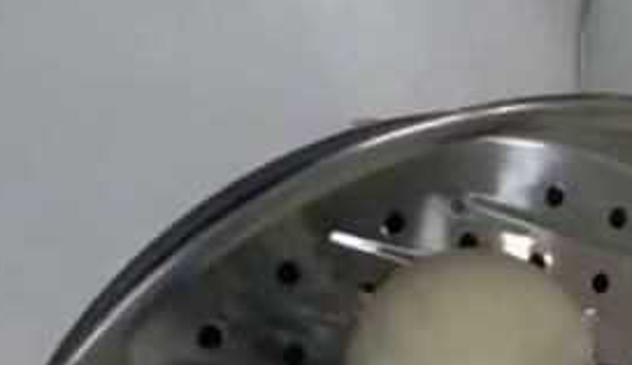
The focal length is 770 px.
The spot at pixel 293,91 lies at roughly 378 mm from the camera.
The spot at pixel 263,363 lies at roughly 244 mm from the camera.
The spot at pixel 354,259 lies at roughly 235 mm from the camera.
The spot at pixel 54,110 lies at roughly 362 mm from the camera.
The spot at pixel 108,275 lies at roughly 363 mm from the camera.
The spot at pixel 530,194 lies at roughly 237 mm from the camera.
